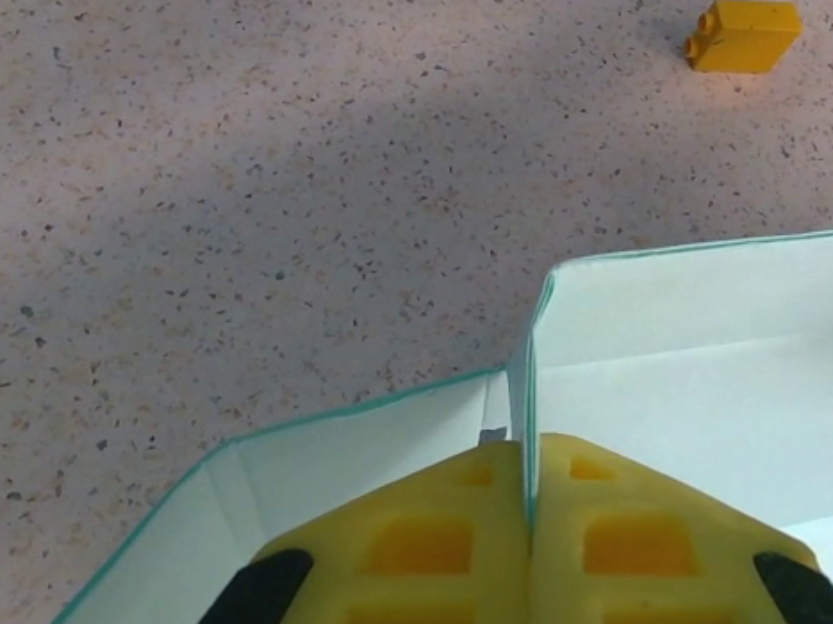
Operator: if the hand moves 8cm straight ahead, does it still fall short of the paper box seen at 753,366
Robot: Nope.
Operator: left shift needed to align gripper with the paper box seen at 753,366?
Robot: Nope.
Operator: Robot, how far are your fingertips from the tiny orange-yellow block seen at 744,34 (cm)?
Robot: 25.2
